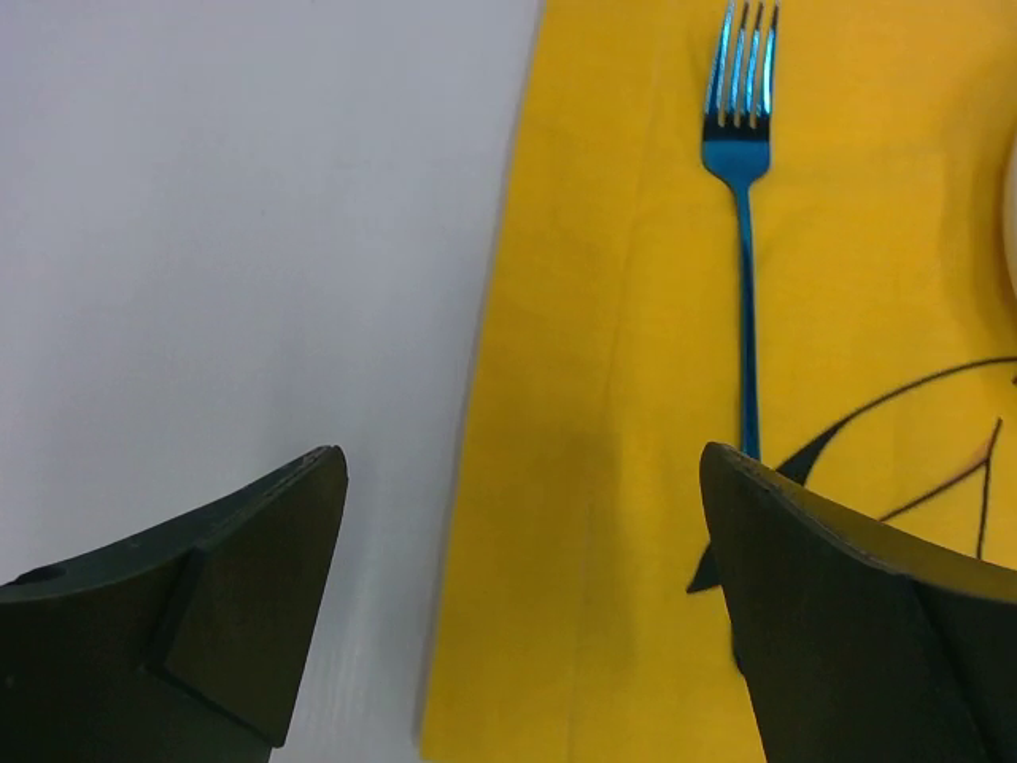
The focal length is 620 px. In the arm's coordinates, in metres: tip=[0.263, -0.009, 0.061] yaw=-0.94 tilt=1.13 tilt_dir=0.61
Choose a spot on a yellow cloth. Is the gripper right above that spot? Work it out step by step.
Yellow cloth: at (577, 655)
Going straight down, the gripper lands at: (517, 479)
Gap right in the picture ≈ 0.018 m
Gap up in the picture ≈ -0.050 m
Picture right, in the arm's axes = (cos(yaw), sin(yaw)) = (cos(-0.94), sin(-0.94)) = (0.590, -0.808)
Picture up, in the arm's axes = (-sin(yaw), cos(yaw)) = (0.808, 0.590)
Move = gap right * picture right + gap up * picture up = 0.018 * (0.590, -0.808) + (-0.050) * (0.808, 0.590) = (-0.030, -0.044) m
Goal = tip + move = (0.263, -0.009) + (-0.030, -0.044) = (0.233, -0.053) m
Distance to move = sqrt((-0.030)^2 + (-0.044)^2) = 0.053 m
Lined up (within 0.02 m)? 0.053 >= 0.02, so no
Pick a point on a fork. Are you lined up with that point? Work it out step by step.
Fork: at (739, 102)
Going straight down, the gripper lands at: (517, 479)
Gap right in the picture ≈ 0.077 m
Gap up in the picture ≈ 0.129 m
Picture right, in the arm's axes = (cos(yaw), sin(yaw)) = (cos(-0.94), sin(-0.94)) = (0.590, -0.808)
Picture up, in the arm's axes = (-sin(yaw), cos(yaw)) = (0.808, 0.590)
Move = gap right * picture right + gap up * picture up = 0.077 * (0.590, -0.808) + 0.129 * (0.808, 0.590) = (0.150, 0.014) m
Goal = tip + move = (0.263, -0.009) + (0.150, 0.014) = (0.413, 0.005) m
Distance to move = sqrt(0.150^2 + 0.014^2) = 0.151 m
Lined up (within 0.02 m)? 0.151 >= 0.02, so no
